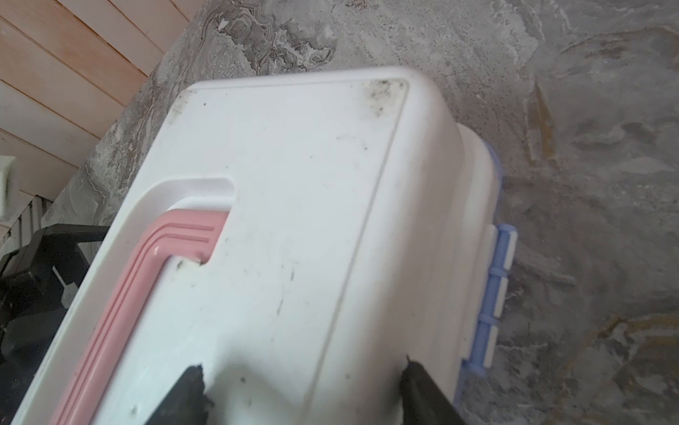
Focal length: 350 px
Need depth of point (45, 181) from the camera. It's about 55.0 centimeters away.
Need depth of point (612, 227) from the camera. It's about 18.2 centimeters away.
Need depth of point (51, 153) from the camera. It's about 53.4 centimeters away.
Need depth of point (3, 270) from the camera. It's about 20.9 centimeters away.
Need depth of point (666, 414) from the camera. It's about 15.4 centimeters away.
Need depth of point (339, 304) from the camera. It's about 8.6 centimeters away.
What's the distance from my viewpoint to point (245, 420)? Its depth is about 8.5 centimeters.
